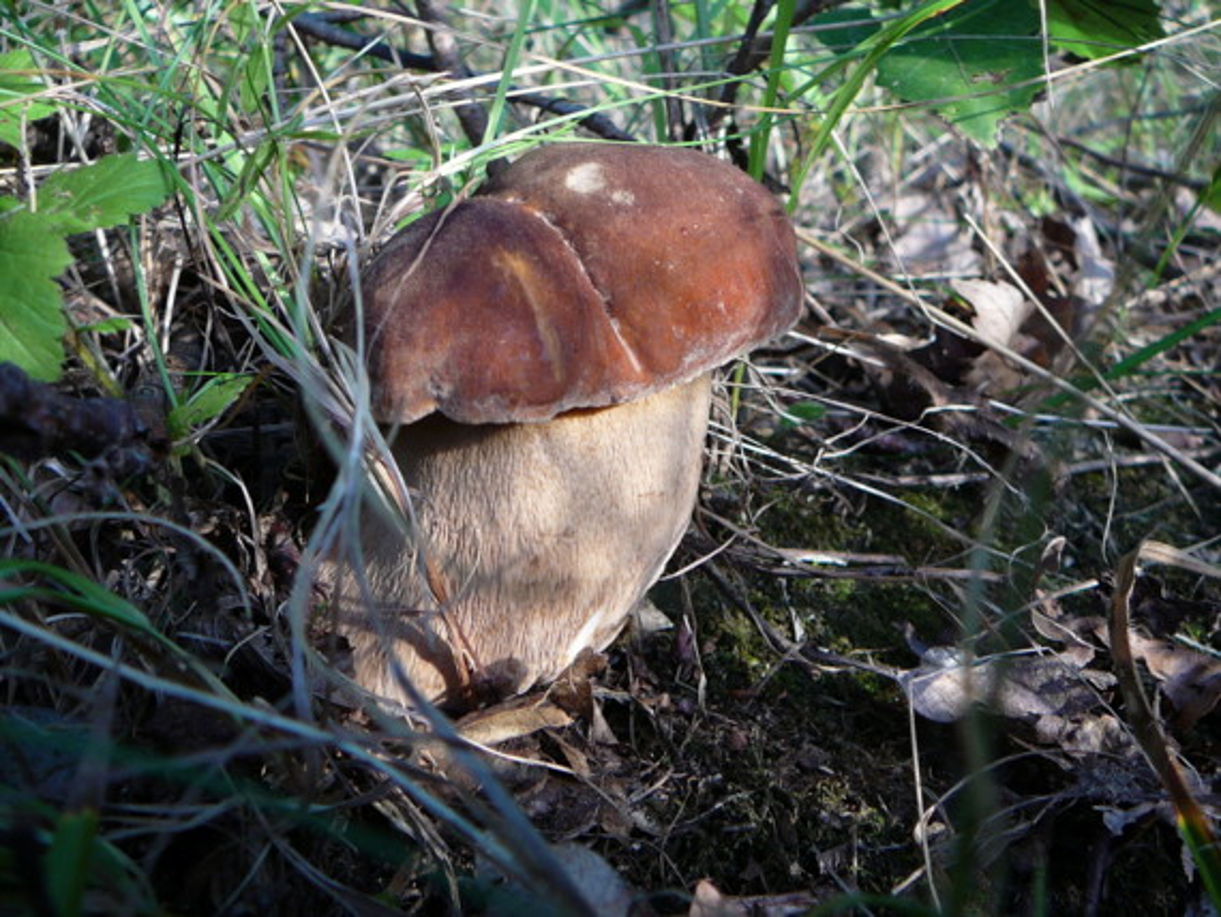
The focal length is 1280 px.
Which lies at a shorter distance from the camera: the mushroom stem or the dry stick at (x=431, y=65)? the mushroom stem
would the mushroom stem be more than 45 mm across yes
Is the mushroom stem or the mushroom at (x=549, y=406) the larger object? the mushroom
The mushroom at (x=549, y=406) from the dry stick at (x=431, y=65), distance in millimetres? 161 mm
